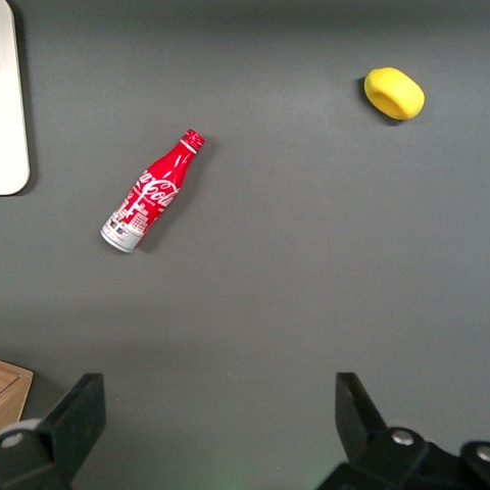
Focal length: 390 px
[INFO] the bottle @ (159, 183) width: 5.0 cm.
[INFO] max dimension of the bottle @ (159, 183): 18.8 cm.
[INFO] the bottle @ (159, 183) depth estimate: 51.4 cm.
